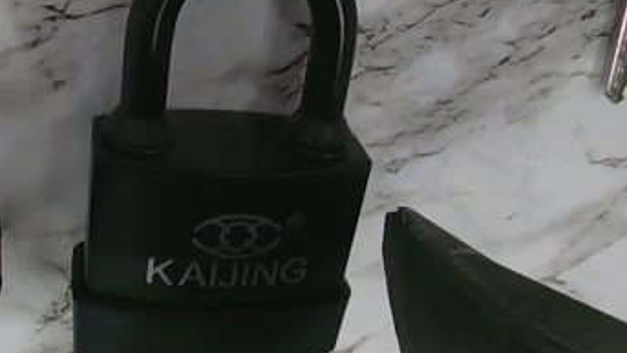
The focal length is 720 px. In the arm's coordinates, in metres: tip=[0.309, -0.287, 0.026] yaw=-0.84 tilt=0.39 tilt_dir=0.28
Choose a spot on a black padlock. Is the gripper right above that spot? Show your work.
Black padlock: pixel (209, 262)
Spot straight below the gripper: (193, 223)
Offset right in the picture ~ 0.001 m
Offset up in the picture ~ 0.004 m
Picture right, in the arm's axes = (cos(yaw), sin(yaw)) = (cos(-0.84), sin(-0.84)) = (0.667, -0.745)
Picture up, in the arm's axes = (-sin(yaw), cos(yaw)) = (0.745, 0.667)
Move = offset right * picture right + offset up * picture up = 0.001 * (0.667, -0.745) + 0.004 * (0.745, 0.667) = (0.004, 0.002) m
Target = tip + move = (0.309, -0.287) + (0.004, 0.002) = (0.313, -0.285) m
Distance to move = sqrt(0.004**2 + 0.002**2) = 0.004 m
Lined up (within 0.02 m)? 0.004 < 0.02, so yes
